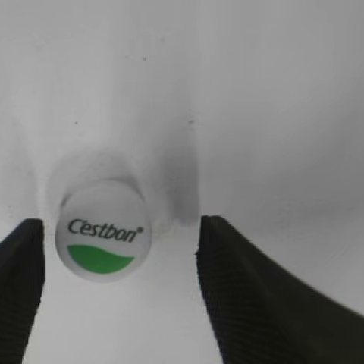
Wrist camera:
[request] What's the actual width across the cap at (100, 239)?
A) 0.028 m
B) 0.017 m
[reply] A)
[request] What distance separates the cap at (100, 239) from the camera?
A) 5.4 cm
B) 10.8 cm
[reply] B)
